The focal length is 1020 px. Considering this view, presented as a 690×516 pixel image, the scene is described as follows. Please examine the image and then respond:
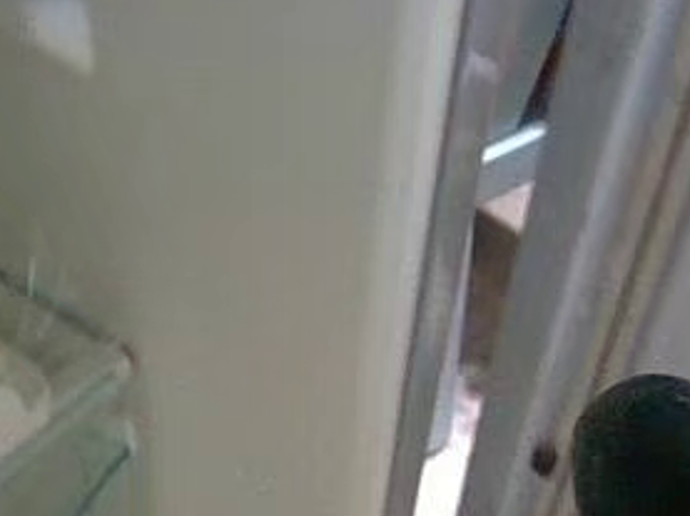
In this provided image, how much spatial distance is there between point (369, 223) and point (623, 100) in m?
0.053

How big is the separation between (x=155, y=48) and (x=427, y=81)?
0.058 m

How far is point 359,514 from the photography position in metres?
0.259

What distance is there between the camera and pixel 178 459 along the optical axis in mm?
287

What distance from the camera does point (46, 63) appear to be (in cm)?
22.3

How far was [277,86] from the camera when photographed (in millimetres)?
195

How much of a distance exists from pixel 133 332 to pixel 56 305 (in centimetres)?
2.5

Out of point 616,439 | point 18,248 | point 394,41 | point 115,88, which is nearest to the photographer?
point 616,439

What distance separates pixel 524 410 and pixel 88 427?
12.8 cm

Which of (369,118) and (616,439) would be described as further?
(369,118)

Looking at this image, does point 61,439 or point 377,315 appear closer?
point 377,315

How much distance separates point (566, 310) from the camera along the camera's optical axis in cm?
20.0

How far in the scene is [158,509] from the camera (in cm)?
31.1

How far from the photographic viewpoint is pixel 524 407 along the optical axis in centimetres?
21.8

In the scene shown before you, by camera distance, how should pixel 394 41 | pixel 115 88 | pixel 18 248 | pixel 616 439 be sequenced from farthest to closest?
pixel 18 248, pixel 115 88, pixel 394 41, pixel 616 439

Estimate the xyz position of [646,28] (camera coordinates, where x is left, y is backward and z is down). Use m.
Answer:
(-0.044, -0.164, -0.034)

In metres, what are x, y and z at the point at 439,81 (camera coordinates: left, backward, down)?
(-0.015, -0.180, -0.029)

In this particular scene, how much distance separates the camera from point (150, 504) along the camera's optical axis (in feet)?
1.018

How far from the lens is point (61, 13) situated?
212mm

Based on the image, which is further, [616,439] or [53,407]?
[53,407]

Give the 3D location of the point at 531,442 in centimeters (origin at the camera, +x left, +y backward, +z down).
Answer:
(-4.0, -22.3, 4.0)

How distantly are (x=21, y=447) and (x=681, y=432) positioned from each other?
208mm
